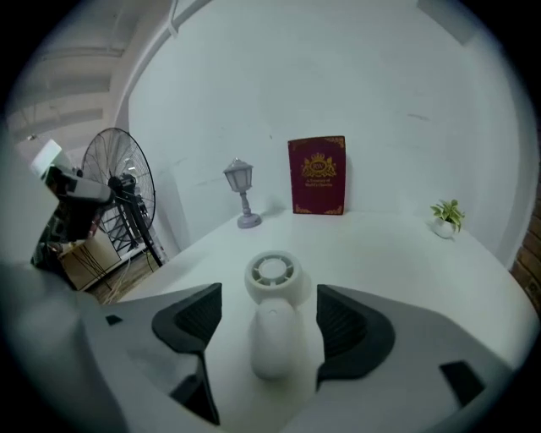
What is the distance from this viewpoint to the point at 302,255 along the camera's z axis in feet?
0.751

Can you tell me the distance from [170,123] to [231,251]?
0.827 metres

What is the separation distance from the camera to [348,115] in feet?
0.874

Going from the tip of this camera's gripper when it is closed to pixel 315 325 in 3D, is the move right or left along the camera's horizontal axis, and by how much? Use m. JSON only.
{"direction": "right", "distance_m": 0.057}

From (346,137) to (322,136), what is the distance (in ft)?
0.259

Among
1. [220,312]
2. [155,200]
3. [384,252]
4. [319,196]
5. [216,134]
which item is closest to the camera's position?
[220,312]

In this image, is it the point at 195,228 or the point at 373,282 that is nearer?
the point at 373,282

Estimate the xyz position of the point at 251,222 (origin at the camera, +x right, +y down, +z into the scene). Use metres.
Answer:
(-0.054, 0.010, 0.363)

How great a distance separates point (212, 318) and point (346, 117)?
47.9cm

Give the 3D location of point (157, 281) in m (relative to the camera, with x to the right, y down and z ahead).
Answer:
(-0.223, 0.122, 0.189)

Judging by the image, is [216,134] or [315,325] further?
[216,134]

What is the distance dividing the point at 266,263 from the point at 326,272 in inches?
4.03

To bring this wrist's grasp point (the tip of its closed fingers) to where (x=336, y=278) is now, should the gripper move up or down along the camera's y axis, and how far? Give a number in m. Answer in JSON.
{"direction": "down", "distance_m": 0.035}

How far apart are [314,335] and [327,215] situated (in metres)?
0.326

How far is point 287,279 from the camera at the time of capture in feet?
0.434

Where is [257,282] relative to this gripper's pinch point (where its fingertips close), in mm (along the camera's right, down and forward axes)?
(-7, 16, 25)

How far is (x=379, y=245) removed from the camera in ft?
0.685

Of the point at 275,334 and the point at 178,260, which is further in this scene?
the point at 178,260

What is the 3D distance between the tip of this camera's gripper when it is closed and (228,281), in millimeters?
114

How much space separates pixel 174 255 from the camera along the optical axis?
1150mm

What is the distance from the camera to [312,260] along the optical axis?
0.215 meters

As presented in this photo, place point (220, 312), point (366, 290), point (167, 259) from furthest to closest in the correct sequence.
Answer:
point (167, 259) > point (366, 290) > point (220, 312)

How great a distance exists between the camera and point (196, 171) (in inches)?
22.32

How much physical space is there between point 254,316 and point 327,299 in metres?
0.106

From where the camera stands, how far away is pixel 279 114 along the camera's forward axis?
1.113 ft

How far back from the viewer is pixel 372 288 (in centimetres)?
13.5

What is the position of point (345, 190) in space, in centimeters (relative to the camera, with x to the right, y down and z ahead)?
(23.2, -8.9, 35.7)
